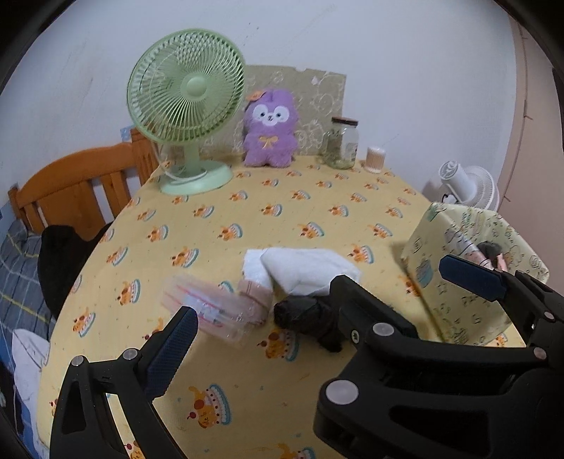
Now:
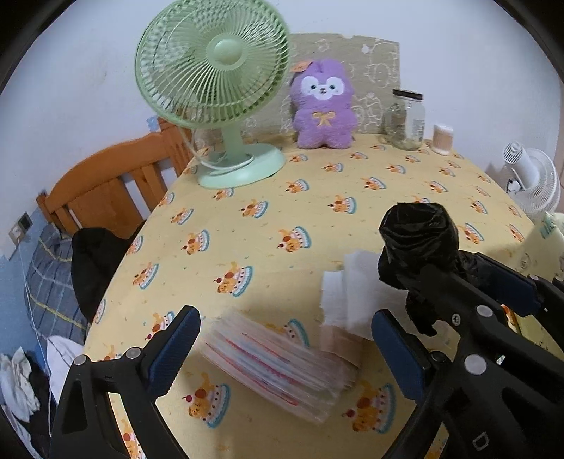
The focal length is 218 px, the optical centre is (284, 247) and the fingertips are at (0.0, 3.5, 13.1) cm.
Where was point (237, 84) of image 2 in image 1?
[200, 112]
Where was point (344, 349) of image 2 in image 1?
[256, 292]
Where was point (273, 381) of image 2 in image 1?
[207, 312]
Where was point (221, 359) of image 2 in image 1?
[174, 302]
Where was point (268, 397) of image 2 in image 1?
[202, 326]
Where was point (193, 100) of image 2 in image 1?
[165, 122]
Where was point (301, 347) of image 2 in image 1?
[227, 294]
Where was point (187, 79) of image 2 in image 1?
[163, 105]
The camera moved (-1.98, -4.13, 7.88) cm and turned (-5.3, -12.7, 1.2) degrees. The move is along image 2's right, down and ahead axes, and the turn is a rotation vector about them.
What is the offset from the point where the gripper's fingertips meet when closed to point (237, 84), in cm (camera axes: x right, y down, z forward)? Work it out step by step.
In image 1: (200, 112)
Lens distortion: too large to triangulate
Estimated depth ≈ 21.3 cm
Right of the camera ≈ -5.9 cm
Down from the camera ≈ -20.4 cm
From the fingertips = (right, down, depth) − fingertips = (-5.9, -20.4, 21.3) − (0.0, 3.5, 13.1) = (-5.9, -23.9, 8.2) cm
Would closing now pinch that exact spot? no
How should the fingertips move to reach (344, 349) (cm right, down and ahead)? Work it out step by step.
In image 1: (256, 292)
Lens distortion: too large to triangulate
Estimated depth ≈ 12.8 cm
Right of the camera ≈ 4.0 cm
Down from the camera ≈ 6.7 cm
From the fingertips = (right, down, depth) − fingertips = (4.0, 6.7, 12.8) − (0.0, 3.5, 13.1) = (4.0, 3.2, -0.3) cm
Would closing now pinch that exact spot? no
